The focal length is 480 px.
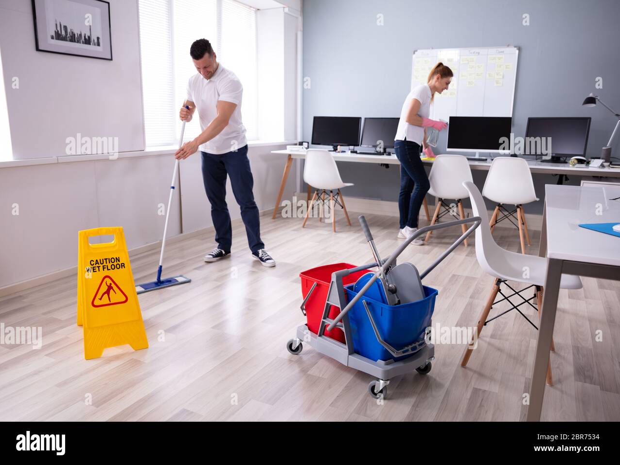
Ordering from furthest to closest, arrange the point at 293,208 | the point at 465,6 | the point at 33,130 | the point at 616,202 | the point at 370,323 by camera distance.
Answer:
the point at 293,208, the point at 465,6, the point at 33,130, the point at 616,202, the point at 370,323

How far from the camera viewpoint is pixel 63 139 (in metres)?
3.14

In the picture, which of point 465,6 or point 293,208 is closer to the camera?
point 465,6

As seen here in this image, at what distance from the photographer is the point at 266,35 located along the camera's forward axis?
5568 mm

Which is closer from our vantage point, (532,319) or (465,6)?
(532,319)

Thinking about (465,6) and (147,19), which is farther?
(465,6)

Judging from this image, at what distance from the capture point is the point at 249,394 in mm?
1892

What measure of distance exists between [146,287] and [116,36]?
1.85 meters

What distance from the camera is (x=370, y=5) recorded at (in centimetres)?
535

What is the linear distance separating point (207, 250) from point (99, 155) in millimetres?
1105

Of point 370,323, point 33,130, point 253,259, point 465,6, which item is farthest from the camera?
point 465,6

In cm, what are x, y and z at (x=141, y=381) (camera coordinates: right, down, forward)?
(-70, 62, 198)

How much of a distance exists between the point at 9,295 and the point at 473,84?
14.9 ft

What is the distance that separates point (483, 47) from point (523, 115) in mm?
808

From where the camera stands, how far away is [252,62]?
5.63m

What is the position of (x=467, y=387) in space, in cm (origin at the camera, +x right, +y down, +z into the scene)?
(65, 64, 198)

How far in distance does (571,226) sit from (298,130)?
15.1ft

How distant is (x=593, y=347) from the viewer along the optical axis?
2.34 metres

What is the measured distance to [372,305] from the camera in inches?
72.0

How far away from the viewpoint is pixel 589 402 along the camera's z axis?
1.88 metres

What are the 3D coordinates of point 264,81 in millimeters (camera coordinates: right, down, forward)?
(-548, -1803, 5716)

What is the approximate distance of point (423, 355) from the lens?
6.50ft

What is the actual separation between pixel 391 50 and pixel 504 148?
1684 millimetres
